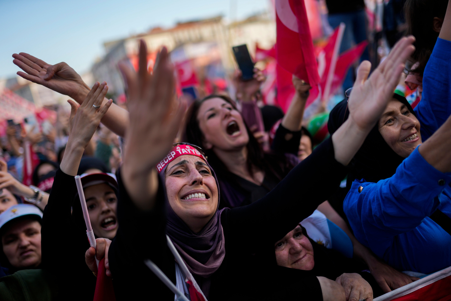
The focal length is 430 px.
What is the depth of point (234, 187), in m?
1.45
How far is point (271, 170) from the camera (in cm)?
152.4
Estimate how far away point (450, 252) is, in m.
1.05
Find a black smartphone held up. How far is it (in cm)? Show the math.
Location: (244, 61)
Edges: (238, 45), (250, 80)
Apparent span = √((250 - 238)² + (80 - 45)²) = 37 px
Physical span ≈ 16.1 cm
Distance from the camera = focal length · physical span / apparent span = 430 · 16.1 / 37 = 187.1 cm
